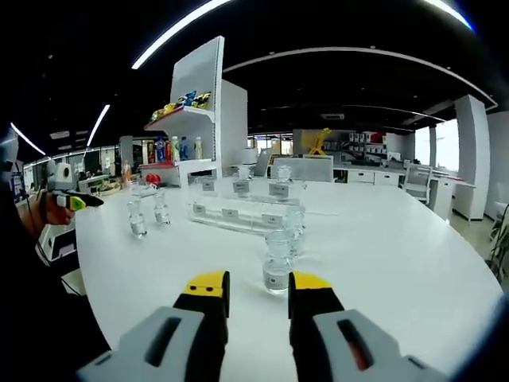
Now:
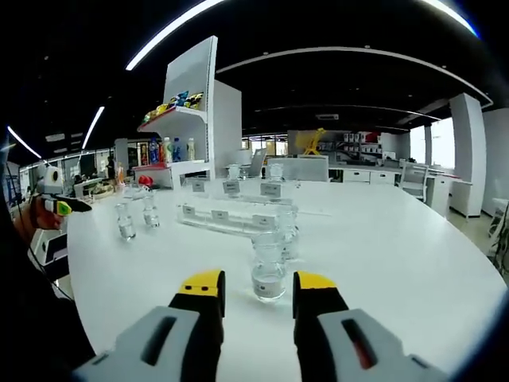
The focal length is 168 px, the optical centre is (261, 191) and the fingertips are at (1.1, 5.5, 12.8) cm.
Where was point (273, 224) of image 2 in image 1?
[280, 223]
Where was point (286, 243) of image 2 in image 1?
[294, 240]
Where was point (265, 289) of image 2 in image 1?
[275, 281]
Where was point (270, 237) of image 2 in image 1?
[281, 234]
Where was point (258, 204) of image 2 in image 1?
[265, 204]
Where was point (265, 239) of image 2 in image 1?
[277, 235]
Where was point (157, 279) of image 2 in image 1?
[170, 275]
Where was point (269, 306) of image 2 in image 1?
[278, 298]
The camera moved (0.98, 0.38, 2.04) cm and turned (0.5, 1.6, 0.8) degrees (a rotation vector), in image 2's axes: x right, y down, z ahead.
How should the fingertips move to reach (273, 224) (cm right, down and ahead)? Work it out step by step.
In image 1: (280, 223)
Lens distortion: small
Corrected for the turn = (280, 223) rotated by (-0.5, -1.6, -0.8) degrees = (276, 224)
Parallax in x = 276 − 273 = 3 px, too small to triangulate
Estimated depth ≈ 35.1 cm
Right of the camera = (x − centre x) × depth / focal length = (273 − 261) × 35.1 / 168 = 2.5 cm
Down from the camera = (y − centre y) × depth / focal length = (224 − 191) × 35.1 / 168 = 6.9 cm
From the fingertips = (right, down, depth) − fingertips = (2.5, 6.9, 35.1) − (1.1, 5.5, 12.8) = (1.4, 1.4, 22.3) cm
Between the fingers? no
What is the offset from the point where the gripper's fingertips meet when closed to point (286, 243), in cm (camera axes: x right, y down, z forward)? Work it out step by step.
In image 1: (294, 240)
Lens distortion: small
Corrected for the turn = (294, 240) rotated by (-0.5, -1.6, -0.8) degrees = (290, 241)
Parallax in x = 290 − 286 = 4 px, too small to triangulate
Estimated depth ≈ 26.0 cm
Right of the camera ≈ 4.1 cm
Down from the camera ≈ 8.3 cm
From the fingertips = (right, down, depth) − fingertips = (4.1, 8.3, 26.0) − (1.1, 5.5, 12.8) = (3.0, 2.8, 13.2) cm
Between the fingers? no
